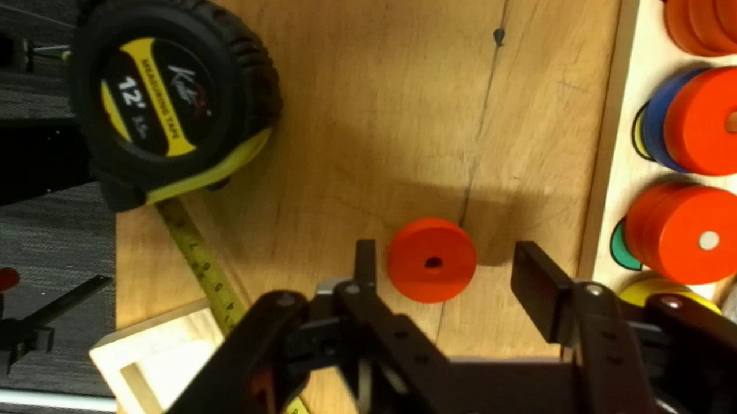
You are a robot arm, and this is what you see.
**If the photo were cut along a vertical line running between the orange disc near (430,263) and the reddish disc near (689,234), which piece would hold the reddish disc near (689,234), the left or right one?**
right

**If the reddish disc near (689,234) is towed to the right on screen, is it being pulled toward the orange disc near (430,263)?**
no

